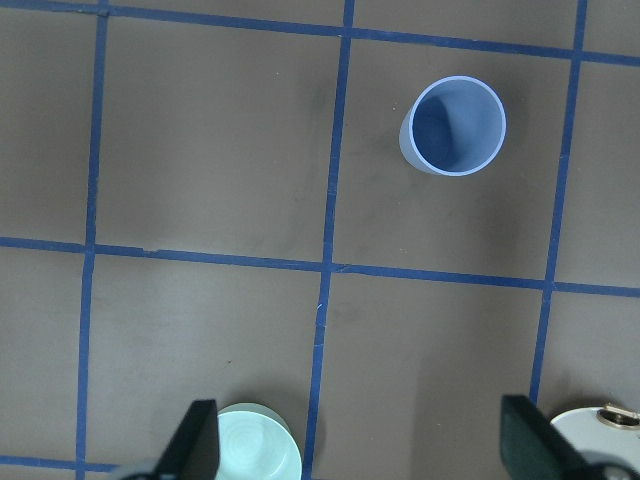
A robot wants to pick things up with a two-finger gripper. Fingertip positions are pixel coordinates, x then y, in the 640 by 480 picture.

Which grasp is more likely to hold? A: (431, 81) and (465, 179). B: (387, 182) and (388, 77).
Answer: A

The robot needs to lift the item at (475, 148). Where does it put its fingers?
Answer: [[427, 82], [467, 178]]

